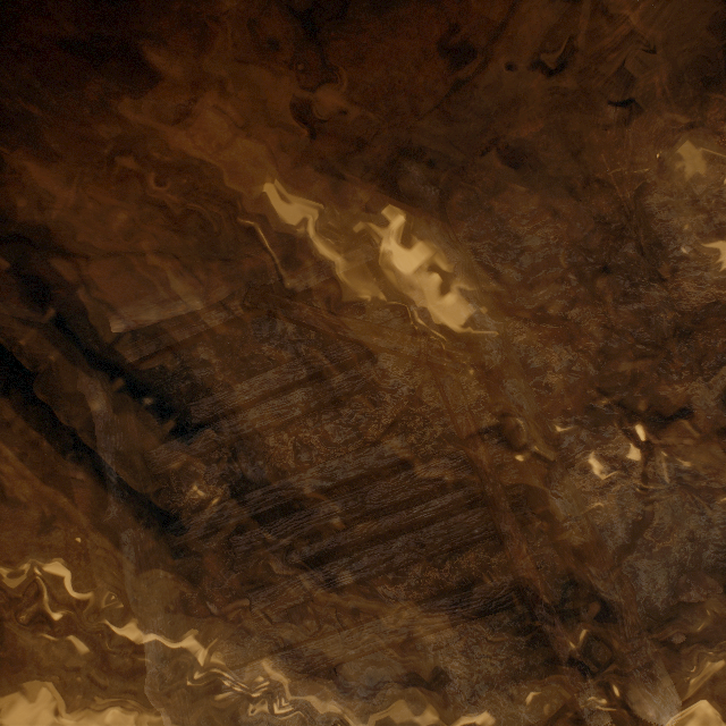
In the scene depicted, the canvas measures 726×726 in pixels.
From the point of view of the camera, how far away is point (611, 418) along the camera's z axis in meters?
3.56

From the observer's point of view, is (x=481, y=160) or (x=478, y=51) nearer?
(x=478, y=51)

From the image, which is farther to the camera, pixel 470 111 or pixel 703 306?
pixel 703 306

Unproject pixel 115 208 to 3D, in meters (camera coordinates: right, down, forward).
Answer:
(-1.66, -1.04, 2.44)

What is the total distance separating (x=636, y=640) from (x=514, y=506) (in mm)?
1106

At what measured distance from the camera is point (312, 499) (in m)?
3.37

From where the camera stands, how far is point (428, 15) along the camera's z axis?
1979 mm

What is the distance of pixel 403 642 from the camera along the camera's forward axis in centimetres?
297

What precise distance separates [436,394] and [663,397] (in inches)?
81.2

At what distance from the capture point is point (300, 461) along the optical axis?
3510 millimetres

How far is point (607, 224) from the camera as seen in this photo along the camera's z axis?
10.6ft

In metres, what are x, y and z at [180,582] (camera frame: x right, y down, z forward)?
(-1.78, 2.15, 3.55)

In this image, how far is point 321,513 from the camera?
3193mm

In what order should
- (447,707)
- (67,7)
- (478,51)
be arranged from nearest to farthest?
(67,7) < (478,51) < (447,707)

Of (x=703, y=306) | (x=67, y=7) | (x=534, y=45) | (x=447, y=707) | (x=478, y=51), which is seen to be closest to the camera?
(x=67, y=7)

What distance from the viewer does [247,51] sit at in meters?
1.90

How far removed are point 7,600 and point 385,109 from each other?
4.19m

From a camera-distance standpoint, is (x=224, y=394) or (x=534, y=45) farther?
(x=224, y=394)

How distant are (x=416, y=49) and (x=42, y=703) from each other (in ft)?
15.9

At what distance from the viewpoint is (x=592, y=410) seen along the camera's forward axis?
358 centimetres

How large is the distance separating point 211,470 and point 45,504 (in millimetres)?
1297

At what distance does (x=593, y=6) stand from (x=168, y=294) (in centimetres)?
410

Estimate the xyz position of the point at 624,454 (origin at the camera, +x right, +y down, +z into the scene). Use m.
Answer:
(2.58, 0.90, 3.59)
